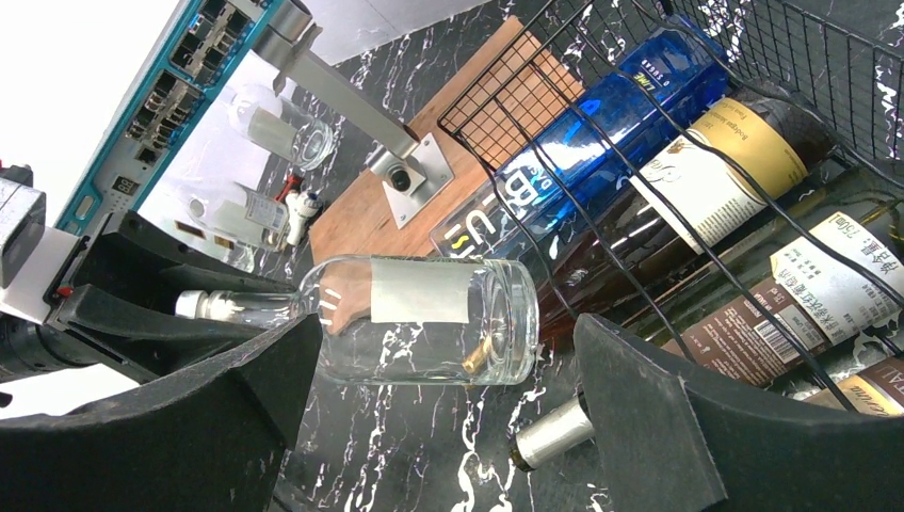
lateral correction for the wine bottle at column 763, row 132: Right
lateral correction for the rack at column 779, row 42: Right: 266 mm
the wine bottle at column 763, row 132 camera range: 279 mm
